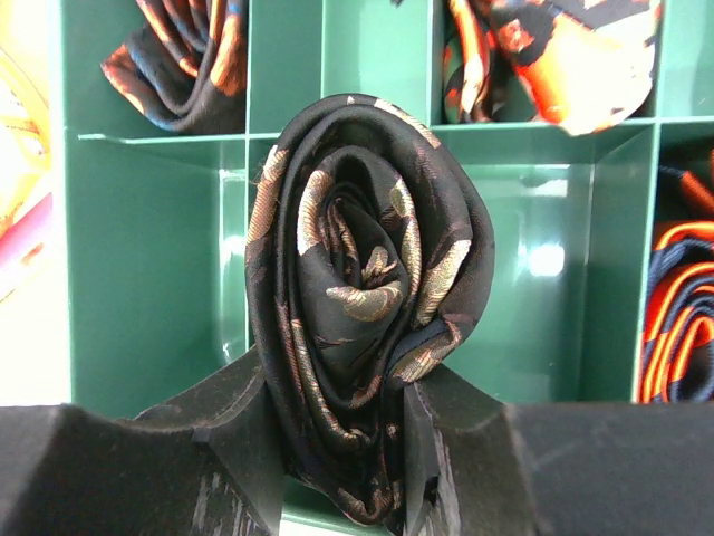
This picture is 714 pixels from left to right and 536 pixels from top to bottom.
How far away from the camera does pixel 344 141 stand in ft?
0.331

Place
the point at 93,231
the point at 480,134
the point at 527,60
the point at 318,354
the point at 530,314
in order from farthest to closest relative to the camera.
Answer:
1. the point at 530,314
2. the point at 93,231
3. the point at 480,134
4. the point at 527,60
5. the point at 318,354

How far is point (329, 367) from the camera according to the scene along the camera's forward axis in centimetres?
9.4

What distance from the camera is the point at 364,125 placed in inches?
3.87

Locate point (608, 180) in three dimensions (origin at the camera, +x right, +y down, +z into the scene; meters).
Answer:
(0.089, -0.032, 0.155)

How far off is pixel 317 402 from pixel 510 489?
59 millimetres

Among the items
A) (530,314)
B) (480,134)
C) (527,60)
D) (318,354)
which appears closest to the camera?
(318,354)

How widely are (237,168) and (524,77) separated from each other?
0.447 ft

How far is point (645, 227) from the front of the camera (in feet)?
0.393

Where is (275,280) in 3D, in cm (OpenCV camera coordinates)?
(-1.8, 0.2, 9.1)

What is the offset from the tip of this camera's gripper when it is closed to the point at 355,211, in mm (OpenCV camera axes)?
(5, -33, -48)

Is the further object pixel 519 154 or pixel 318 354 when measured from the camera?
pixel 519 154

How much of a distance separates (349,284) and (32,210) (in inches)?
7.63

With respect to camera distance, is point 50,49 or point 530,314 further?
point 530,314

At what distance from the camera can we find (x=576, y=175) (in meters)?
0.177

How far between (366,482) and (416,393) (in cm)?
3.0

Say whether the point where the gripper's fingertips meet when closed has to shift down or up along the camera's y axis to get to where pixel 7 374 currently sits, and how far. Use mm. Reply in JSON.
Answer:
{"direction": "down", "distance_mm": 46}

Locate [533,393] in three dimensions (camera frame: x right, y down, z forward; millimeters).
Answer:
(75, 53, 189)

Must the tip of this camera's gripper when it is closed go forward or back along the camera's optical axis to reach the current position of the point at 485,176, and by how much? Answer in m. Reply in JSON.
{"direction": "forward", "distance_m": 0.037}

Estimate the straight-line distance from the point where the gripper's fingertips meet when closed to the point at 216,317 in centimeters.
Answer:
9.8

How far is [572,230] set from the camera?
0.178 metres

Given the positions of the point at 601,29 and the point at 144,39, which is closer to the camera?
the point at 601,29

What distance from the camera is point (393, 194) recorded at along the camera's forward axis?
0.323 feet

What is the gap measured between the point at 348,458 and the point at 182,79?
146mm

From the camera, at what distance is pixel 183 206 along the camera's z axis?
0.644 feet

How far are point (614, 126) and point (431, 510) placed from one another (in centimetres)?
10.7

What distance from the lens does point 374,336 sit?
0.092 meters
